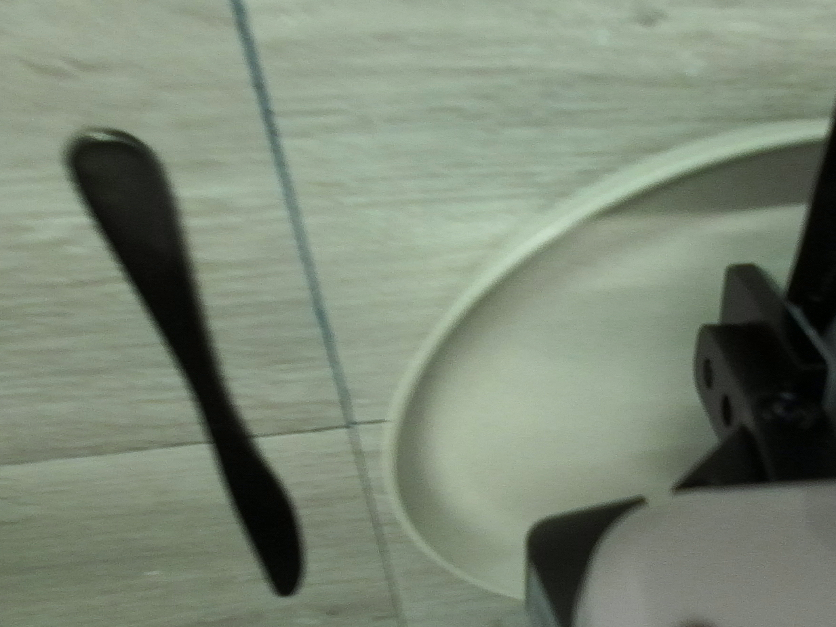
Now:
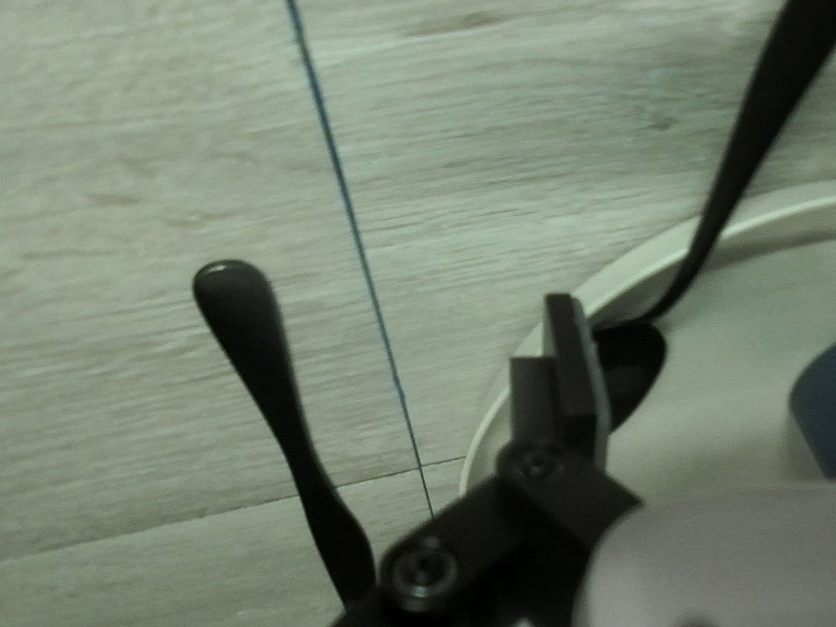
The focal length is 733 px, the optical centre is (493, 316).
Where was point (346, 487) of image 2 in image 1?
[265, 439]
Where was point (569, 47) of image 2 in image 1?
out of view
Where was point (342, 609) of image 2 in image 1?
[267, 583]
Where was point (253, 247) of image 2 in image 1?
[140, 116]
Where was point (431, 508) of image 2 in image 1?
[364, 475]
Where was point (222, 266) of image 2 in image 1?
[103, 135]
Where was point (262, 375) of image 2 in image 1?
[159, 284]
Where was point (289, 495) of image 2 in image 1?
[199, 441]
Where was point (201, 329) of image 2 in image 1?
[83, 217]
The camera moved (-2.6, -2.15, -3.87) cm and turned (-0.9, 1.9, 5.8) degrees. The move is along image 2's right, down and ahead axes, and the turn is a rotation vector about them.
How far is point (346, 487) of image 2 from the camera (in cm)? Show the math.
Match in image 1: (265, 439)
Lens distortion: small
Without the rotation = (265, 439) rotated by (0.9, -1.9, -5.8) degrees = (252, 452)
Disparity in x = 252 - 346 = -94 px
Pixels from centre = 252 - 493 = -241 px
Depth = (focal length · move right - pixels from centre · move ahead) / disparity = (733 · (-2.6) - (-241) · (-3.87)) / (-94) = (-1905.8 - 932.67) / (-94) = -2838.47 / (-94) = 30.2 cm
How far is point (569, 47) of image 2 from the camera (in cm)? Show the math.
Match in image 1: out of view, so can't triangulate
Estimated depth ≈ 19.1 cm
